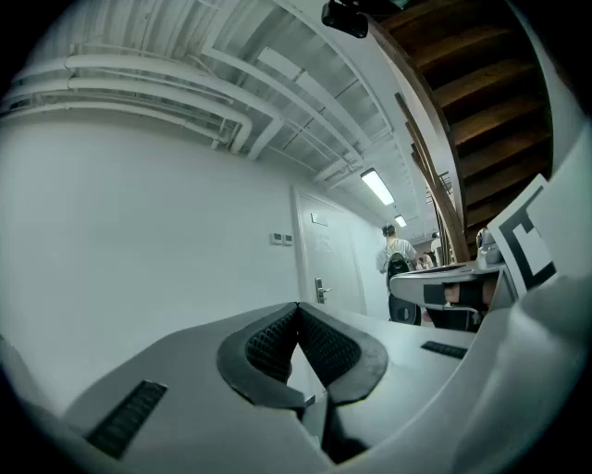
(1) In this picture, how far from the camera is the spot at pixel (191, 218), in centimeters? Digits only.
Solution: 72.3
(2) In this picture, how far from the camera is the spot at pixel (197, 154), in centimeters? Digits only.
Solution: 83.6
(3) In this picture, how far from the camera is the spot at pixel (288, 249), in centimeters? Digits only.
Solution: 117.4
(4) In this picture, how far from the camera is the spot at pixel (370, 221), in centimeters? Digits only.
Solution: 322.4
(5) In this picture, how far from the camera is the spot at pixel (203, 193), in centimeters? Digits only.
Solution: 81.1
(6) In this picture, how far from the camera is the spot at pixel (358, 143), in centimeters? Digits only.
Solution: 126.9
